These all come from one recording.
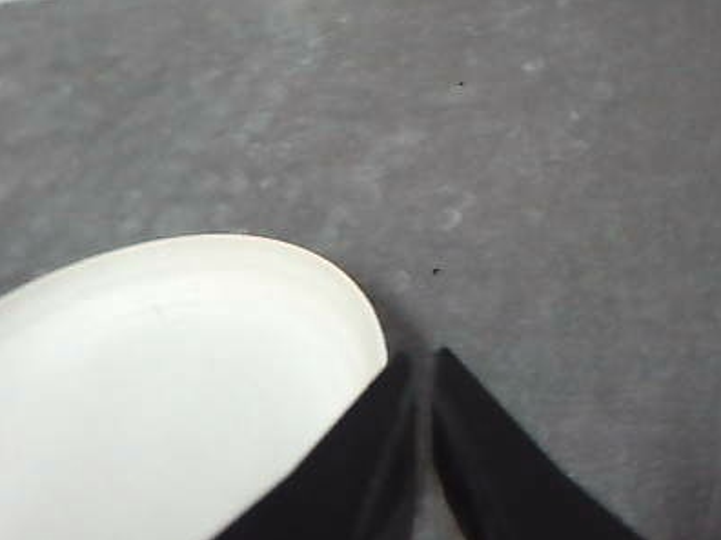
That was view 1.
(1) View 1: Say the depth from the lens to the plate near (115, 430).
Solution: Judging by eye, the plate near (115, 430) is 29.7 centimetres from the camera.
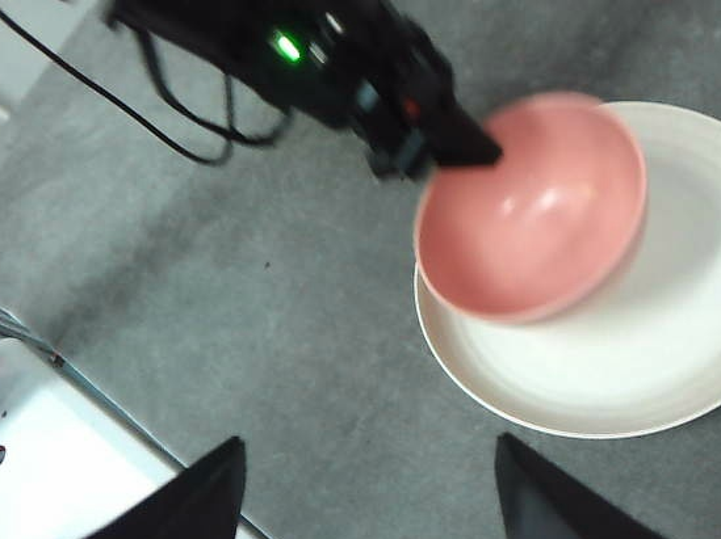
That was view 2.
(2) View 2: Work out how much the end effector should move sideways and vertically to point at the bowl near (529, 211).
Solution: Pointing the fingers straight at the bowl near (529, 211) calls for a shift of 9.2 centimetres to the right and 0.3 centimetres up.
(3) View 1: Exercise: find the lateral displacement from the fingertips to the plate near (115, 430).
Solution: To line the gripper up with the plate near (115, 430), it needs to move 11.0 centimetres to the left.
